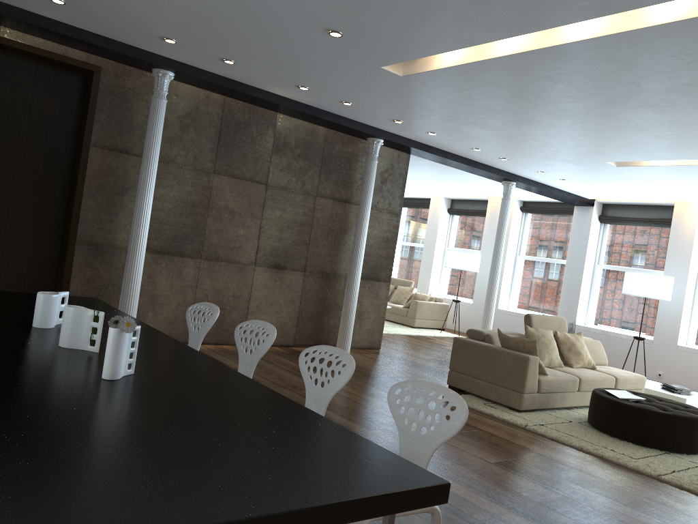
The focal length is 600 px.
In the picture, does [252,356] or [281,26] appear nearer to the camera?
[252,356]

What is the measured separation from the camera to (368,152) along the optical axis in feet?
26.7

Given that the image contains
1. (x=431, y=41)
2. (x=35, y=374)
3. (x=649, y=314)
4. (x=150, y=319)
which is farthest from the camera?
(x=649, y=314)

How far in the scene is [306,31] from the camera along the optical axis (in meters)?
4.78

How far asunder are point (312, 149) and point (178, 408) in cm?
615

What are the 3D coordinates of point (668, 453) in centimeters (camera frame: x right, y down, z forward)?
(278, 166, 526)

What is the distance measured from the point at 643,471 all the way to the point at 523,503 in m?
1.58

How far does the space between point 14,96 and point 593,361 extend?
7007 millimetres

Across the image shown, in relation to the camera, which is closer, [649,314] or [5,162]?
[5,162]

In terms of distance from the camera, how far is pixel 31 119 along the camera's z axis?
600cm

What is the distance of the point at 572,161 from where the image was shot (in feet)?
26.5

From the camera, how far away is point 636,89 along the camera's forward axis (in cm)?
494

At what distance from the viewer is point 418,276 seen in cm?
1458

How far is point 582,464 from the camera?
4.61 metres

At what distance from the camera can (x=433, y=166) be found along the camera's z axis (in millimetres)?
10215

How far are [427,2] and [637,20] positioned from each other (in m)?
1.33

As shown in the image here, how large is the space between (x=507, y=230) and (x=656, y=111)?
734 cm

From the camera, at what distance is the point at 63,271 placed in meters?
6.15

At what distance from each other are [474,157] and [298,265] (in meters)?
3.10

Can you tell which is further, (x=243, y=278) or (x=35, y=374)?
(x=243, y=278)

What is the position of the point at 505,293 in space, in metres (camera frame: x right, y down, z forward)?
(3.31, 0.67, 12.78)

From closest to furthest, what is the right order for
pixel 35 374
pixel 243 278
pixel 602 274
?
1. pixel 35 374
2. pixel 243 278
3. pixel 602 274

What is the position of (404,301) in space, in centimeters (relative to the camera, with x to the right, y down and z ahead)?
(123, 87, 1336)
